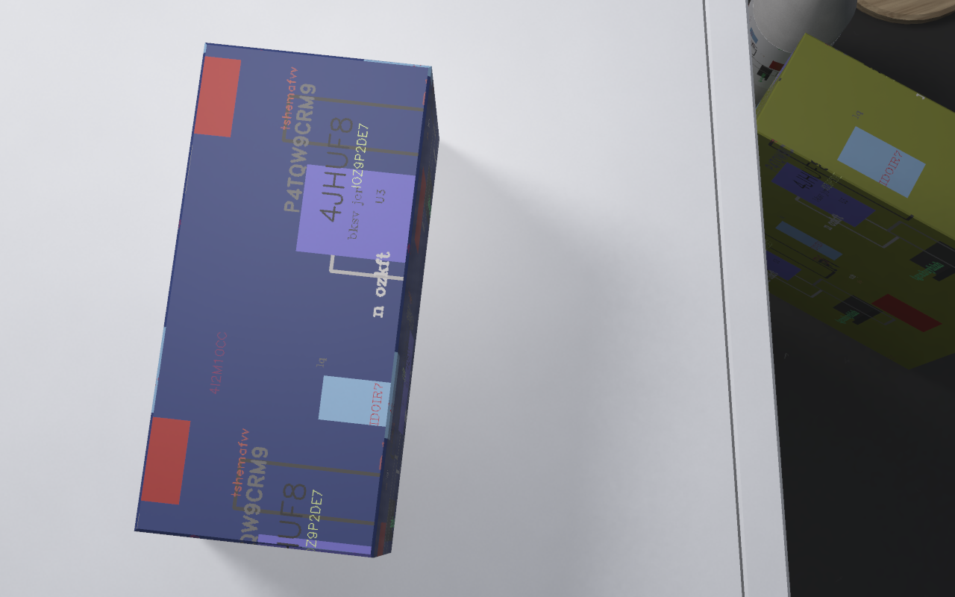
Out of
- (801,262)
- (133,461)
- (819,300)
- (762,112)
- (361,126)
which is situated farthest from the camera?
(819,300)

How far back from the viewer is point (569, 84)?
46.3cm

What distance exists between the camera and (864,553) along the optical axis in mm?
965

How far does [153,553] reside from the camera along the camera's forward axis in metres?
0.440

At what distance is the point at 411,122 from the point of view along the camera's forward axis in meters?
0.384

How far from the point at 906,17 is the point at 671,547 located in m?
0.679

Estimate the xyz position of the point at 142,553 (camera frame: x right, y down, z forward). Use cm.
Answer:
(-10.3, 7.8, 44.0)

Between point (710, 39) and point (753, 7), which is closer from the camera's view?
point (710, 39)

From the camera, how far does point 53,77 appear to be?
46.4 cm

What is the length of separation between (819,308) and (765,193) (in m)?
0.187

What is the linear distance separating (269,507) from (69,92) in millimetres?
172

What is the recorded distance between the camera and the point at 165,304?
0.452m

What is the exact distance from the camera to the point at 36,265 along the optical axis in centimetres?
45.4

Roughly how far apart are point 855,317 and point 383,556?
570 millimetres

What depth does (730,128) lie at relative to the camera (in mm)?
461

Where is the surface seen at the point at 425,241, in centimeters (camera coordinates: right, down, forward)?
(-1.6, -1.8, 44.4)

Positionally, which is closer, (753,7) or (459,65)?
(459,65)
